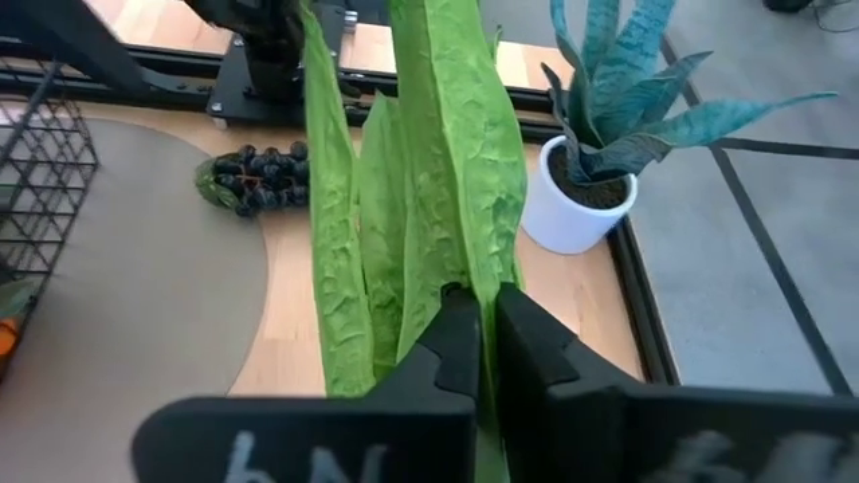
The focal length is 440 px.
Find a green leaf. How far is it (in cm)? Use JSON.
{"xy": [338, 275], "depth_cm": 13.8}
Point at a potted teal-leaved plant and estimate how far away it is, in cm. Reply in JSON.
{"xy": [612, 106], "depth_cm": 34.3}
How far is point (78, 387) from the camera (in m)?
0.310
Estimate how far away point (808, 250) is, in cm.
157.5
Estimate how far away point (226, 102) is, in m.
0.447
